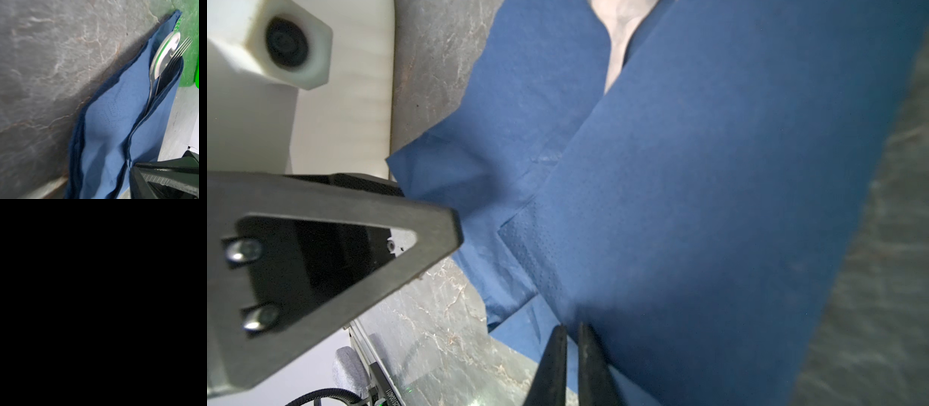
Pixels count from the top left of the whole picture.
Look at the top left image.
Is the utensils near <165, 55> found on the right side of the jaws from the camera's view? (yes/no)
yes
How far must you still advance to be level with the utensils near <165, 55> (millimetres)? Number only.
65
